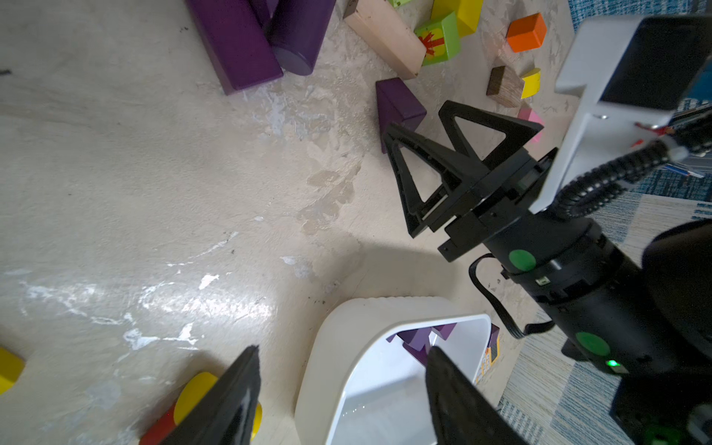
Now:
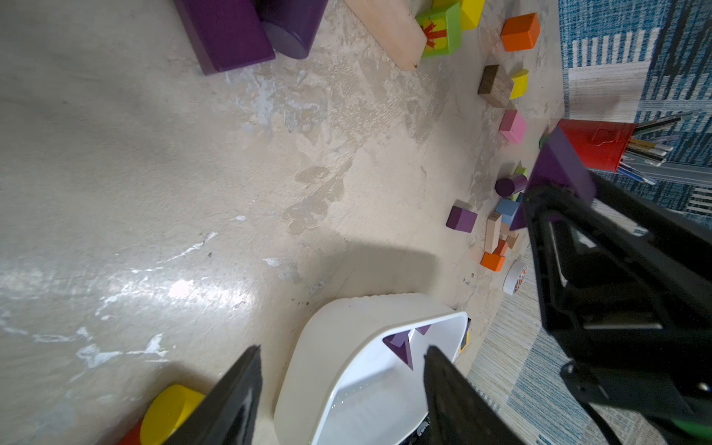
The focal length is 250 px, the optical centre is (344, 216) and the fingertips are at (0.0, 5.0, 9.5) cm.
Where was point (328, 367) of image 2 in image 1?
[340, 363]
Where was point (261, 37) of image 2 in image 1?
[271, 59]
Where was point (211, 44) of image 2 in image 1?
[230, 69]
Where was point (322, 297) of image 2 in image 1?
[338, 296]
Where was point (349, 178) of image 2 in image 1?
[358, 181]
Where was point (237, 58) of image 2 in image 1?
[251, 78]
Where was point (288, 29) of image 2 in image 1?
[293, 50]
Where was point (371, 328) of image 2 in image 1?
[381, 324]
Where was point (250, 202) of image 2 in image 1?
[267, 204]
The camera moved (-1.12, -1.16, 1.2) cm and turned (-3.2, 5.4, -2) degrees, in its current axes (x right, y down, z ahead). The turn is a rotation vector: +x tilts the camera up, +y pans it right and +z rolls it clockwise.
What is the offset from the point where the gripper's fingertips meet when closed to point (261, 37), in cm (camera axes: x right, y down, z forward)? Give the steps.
In image 1: (271, 59)
Lens distortion: small
Without the rotation = (271, 59) rotated by (3.2, -5.4, 2) degrees = (247, 30)
Parallax in x = 247 - 261 = -14 px
Pixels from centre = 247 - 344 = -97 px
Depth = (focal length × move right - pixels from centre × move ahead) / parallax = (250 × (-1.12) - (-97) × 1.2) / (-14) = (-280 - (-116.4)) / (-14) = -163.6 / (-14) = 11.7 cm
Right of the camera ≈ -3.9 cm
Down from the camera ≈ -7.9 cm
From the fingertips = (right, down, depth) - fingertips = (-3.9, -7.9, 11.7) - (0.0, 5.0, 9.5) = (-3.9, -12.9, 2.2) cm
Would closing now pinch that exact spot? no
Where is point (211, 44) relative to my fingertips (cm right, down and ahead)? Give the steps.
In image 1: (230, 69)
Lens distortion: small
Without the rotation = (230, 69) rotated by (3.2, -5.4, 2) degrees = (201, 37)
Parallax in x = 201 - 211 = -10 px
Pixels from centre = 201 - 344 = -143 px
Depth = (focal length × move right - pixels from centre × move ahead) / parallax = (250 × (-1.12) - (-143) × 1.2) / (-10) = (-280 - (-171.6)) / (-10) = -108.4 / (-10) = 10.8 cm
Right of the camera ≈ -5.8 cm
Down from the camera ≈ -7.0 cm
From the fingertips = (right, down, depth) - fingertips = (-5.8, -7.0, 10.8) - (0.0, 5.0, 9.5) = (-5.8, -12.0, 1.3) cm
Would closing now pinch that exact spot? no
